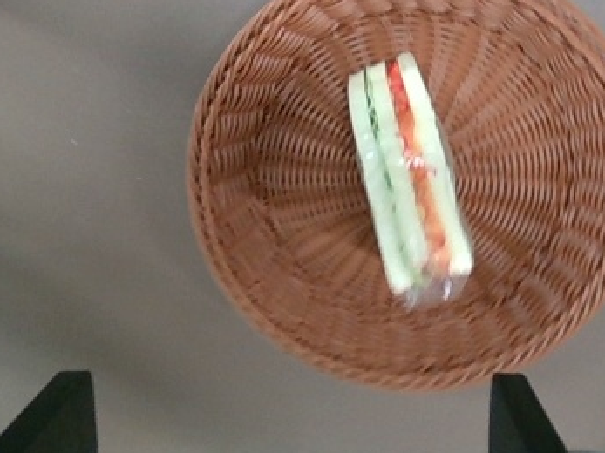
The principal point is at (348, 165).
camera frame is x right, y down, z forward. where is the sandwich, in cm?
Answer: [3.5, 0.5, 39.3]
